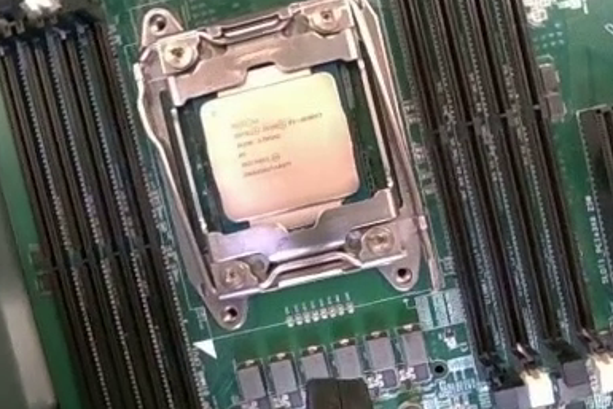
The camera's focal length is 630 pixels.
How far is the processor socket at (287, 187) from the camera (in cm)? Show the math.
Real size ≈ 8.2 cm
Opposite edges: (248, 16), (309, 280)
Apparent size = sqrt((309 - 248)^2 + (280 - 16)^2) = 271 px
Depth = focal length * real size / apparent size = 630 * 8.2 / 271 = 19.1 cm
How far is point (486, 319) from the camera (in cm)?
19.1
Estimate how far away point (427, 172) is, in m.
0.19
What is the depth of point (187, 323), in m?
0.20
